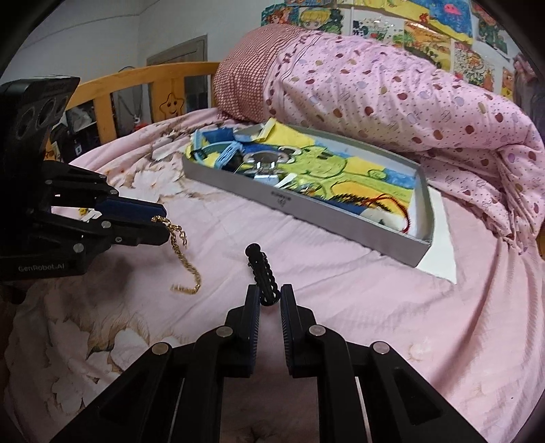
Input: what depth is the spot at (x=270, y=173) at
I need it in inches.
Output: 10.7 in.
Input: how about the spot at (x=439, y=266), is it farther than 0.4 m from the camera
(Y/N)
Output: N.
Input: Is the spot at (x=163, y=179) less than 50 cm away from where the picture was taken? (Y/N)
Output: Y.
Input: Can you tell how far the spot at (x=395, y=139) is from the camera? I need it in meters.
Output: It's about 0.303 m away.
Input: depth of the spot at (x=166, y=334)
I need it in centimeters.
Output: The spot at (x=166, y=334) sits about 12.7 cm away.
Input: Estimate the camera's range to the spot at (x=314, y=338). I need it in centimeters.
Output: Estimated at 7.4 cm.
